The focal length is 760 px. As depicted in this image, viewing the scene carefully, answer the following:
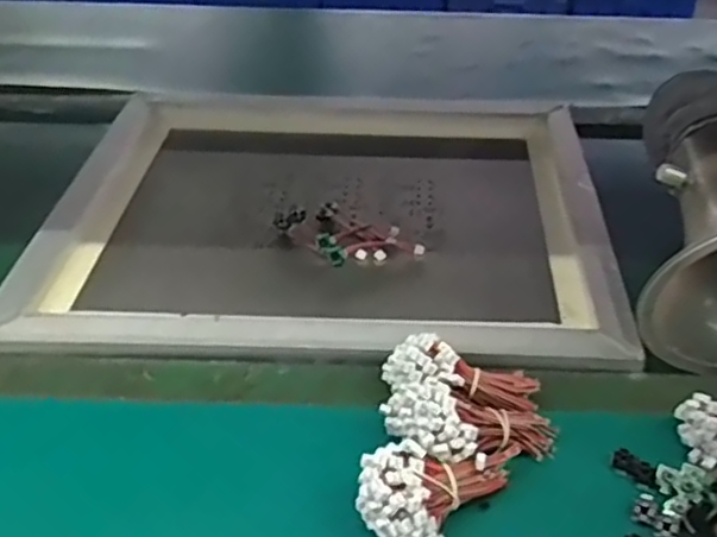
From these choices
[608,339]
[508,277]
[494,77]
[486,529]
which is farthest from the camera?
[494,77]

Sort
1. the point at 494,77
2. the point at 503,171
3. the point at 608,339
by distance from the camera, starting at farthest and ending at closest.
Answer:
the point at 494,77 > the point at 503,171 > the point at 608,339

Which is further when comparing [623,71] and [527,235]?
[623,71]

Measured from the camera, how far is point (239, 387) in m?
0.585

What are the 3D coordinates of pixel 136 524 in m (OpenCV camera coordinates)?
(-0.132, 0.153, 0.480)

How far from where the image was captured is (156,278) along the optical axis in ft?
2.302

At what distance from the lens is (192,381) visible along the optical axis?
58.5cm

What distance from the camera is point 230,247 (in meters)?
0.732

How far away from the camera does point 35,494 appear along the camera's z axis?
491 mm

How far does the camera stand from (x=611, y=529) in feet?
1.566

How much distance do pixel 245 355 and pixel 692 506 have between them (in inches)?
13.07

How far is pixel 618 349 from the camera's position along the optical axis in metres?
0.587

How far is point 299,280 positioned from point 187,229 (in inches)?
5.16

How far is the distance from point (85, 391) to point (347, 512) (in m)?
0.228

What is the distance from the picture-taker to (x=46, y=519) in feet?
1.578

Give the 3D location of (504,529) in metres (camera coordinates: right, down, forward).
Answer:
(0.091, 0.162, 0.476)

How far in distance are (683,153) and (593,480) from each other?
27.9 cm

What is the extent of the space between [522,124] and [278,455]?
540mm

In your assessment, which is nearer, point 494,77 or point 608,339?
point 608,339

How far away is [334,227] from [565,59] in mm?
549

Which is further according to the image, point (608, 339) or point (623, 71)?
point (623, 71)

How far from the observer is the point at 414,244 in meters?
0.721

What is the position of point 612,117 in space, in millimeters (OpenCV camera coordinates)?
(330, -196, 958)
